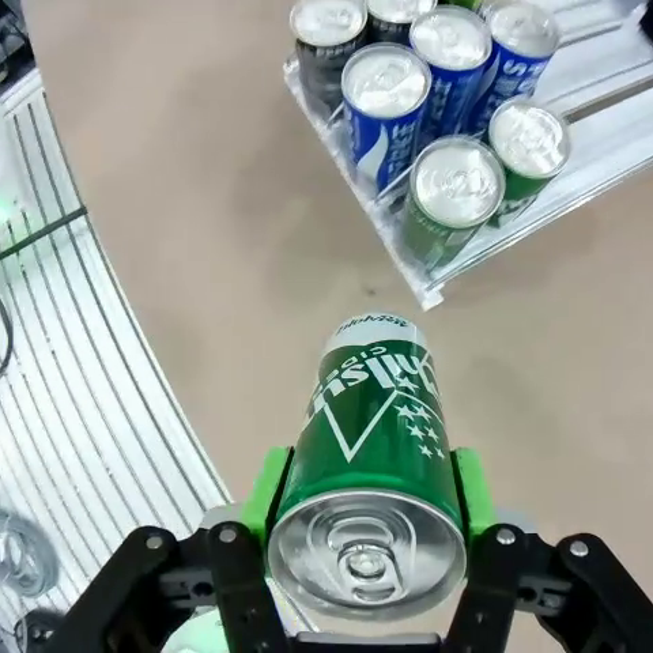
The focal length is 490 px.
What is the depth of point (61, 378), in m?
0.529
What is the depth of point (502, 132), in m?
0.258
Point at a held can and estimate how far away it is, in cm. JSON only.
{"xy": [370, 449], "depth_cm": 11.2}
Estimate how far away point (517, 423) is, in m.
0.390
